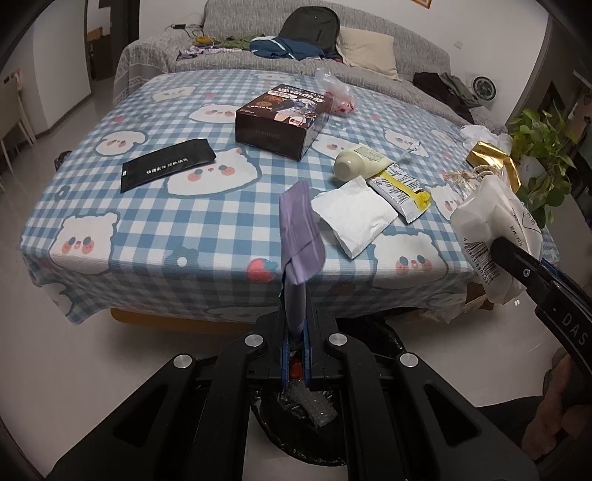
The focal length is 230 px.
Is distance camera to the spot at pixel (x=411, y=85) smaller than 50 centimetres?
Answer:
No
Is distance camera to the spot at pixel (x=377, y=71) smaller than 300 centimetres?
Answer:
Yes
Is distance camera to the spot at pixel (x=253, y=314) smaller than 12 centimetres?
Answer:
No
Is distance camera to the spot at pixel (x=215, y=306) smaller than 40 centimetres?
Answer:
Yes
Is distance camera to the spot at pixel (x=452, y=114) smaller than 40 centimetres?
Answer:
No
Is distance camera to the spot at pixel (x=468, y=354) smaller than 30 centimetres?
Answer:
No
